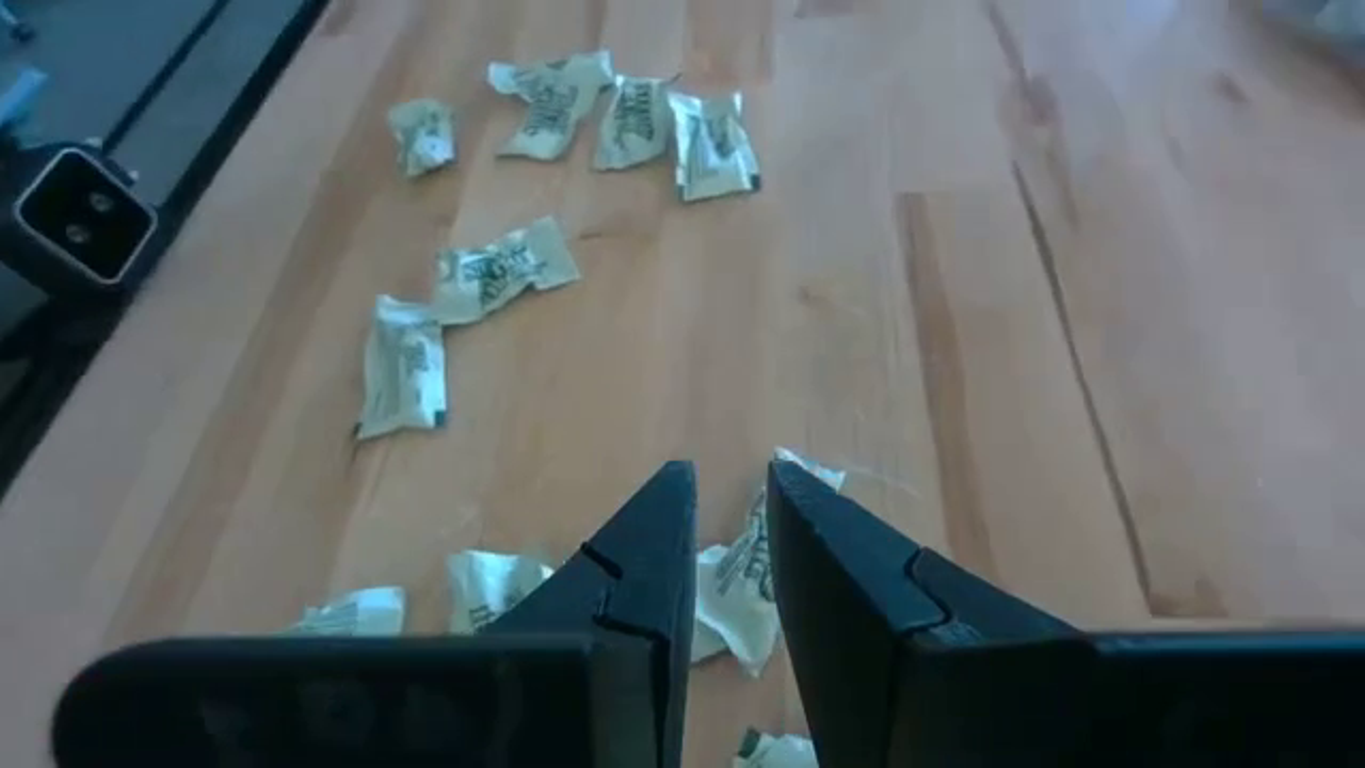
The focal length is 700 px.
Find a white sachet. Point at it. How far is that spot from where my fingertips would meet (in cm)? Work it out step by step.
Where the fingertips would meet: pixel (743, 499), depth ≈ 10.9 cm
White sachet: pixel (717, 163), depth ≈ 27.8 cm
Forward = object depth − fingertip depth = 27.8 − 10.9 = 16.9 cm
Right of the fingertips ≈ 0.6 cm
Down from the fingertips ≈ -10.6 cm
Total distance = √(forward² + right² + down²) = √(16.9² + 0.6² + (-10.6)²) = 20.0 cm
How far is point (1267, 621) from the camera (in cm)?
16.0
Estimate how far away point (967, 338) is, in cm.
21.6
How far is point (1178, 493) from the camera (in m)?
0.18
